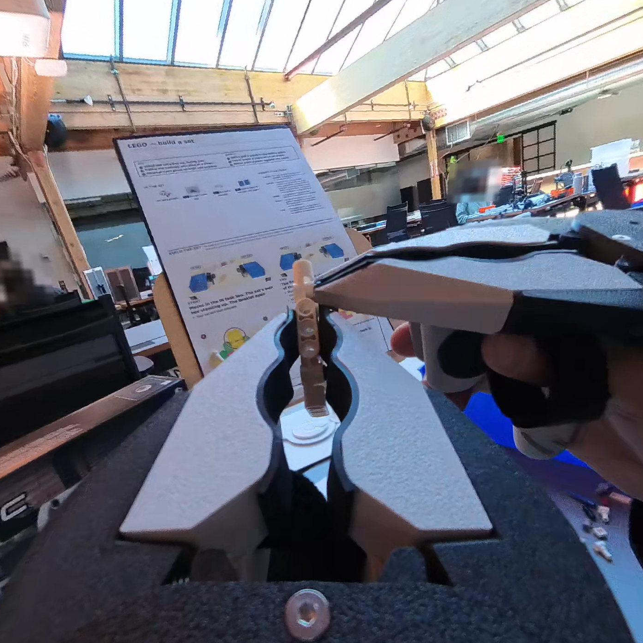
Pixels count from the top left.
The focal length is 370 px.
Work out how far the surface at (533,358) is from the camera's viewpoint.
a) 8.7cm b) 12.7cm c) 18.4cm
b)

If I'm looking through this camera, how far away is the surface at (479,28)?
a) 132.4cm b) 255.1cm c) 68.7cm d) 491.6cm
d)

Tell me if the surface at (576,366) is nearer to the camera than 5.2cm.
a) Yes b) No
b)

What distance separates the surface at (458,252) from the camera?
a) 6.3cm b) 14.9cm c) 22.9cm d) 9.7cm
b)

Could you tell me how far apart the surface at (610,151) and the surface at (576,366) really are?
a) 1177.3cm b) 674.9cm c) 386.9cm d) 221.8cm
b)

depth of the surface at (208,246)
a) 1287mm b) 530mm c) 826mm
b)

